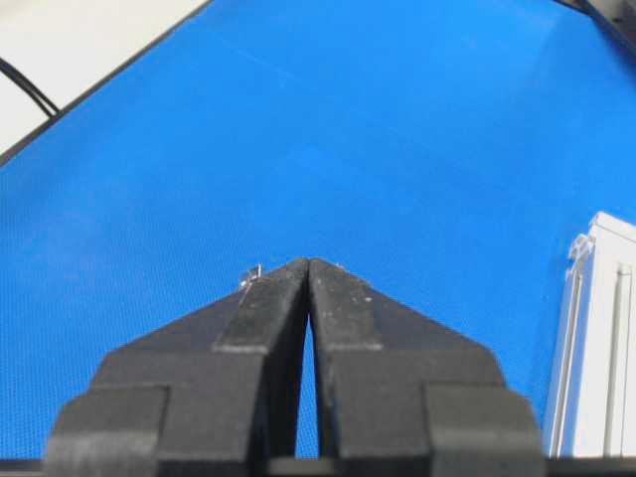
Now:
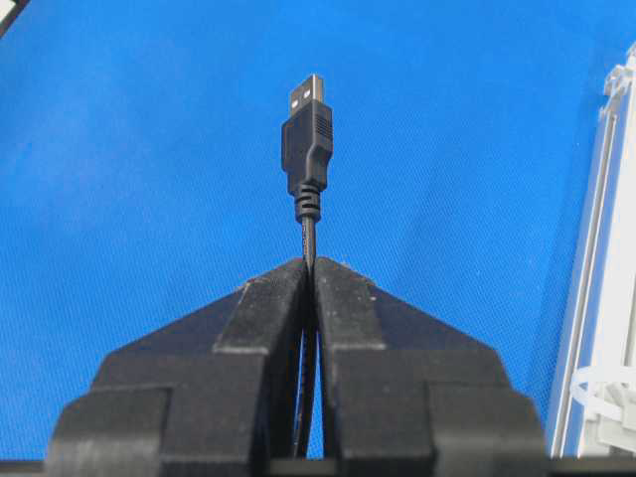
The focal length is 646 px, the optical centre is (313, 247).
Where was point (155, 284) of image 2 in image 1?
hidden
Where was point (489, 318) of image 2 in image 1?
hidden
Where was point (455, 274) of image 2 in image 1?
hidden
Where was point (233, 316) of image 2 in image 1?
on the gripper
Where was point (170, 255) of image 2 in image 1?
hidden
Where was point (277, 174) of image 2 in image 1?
hidden
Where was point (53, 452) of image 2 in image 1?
on the gripper
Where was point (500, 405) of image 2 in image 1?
on the gripper
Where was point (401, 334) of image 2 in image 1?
on the gripper
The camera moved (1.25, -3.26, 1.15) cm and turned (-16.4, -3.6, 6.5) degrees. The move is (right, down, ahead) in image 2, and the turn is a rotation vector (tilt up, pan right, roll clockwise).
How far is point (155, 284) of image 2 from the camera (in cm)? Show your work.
Match in image 1: hidden, so can't triangulate
Depth ≈ 24.9 cm
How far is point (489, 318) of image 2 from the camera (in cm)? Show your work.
Match in image 1: hidden, so can't triangulate
Depth ≈ 24.9 cm
